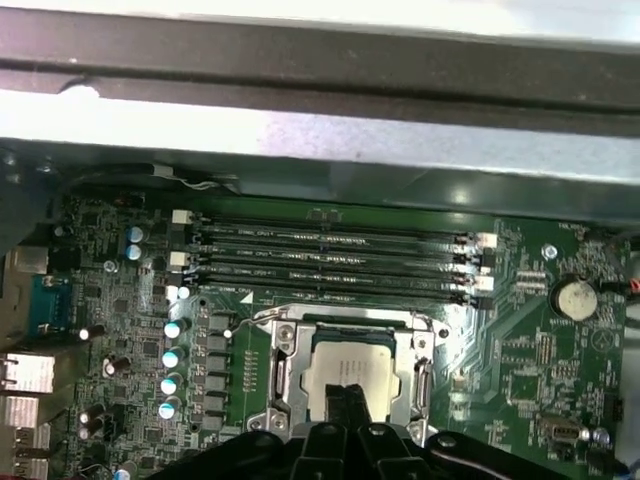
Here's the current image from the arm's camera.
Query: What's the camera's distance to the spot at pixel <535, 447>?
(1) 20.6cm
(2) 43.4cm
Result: (1)
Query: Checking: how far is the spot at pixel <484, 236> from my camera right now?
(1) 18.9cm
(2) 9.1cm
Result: (1)
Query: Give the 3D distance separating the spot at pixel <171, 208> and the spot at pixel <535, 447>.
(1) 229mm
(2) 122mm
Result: (1)
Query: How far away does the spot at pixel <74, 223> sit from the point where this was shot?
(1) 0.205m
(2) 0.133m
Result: (1)
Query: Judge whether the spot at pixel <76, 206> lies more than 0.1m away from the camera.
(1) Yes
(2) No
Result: (1)
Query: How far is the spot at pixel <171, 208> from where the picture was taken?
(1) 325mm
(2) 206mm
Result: (2)
